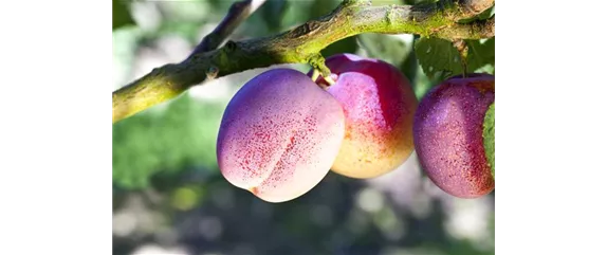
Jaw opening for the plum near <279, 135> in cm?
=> 4.4 cm, roughly.
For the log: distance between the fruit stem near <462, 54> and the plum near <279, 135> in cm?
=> Straight line: 7.3 cm.
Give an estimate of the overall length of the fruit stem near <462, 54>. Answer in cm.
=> 1.4 cm, roughly.
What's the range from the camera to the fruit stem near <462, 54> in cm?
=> The fruit stem near <462, 54> sits about 39.6 cm away.
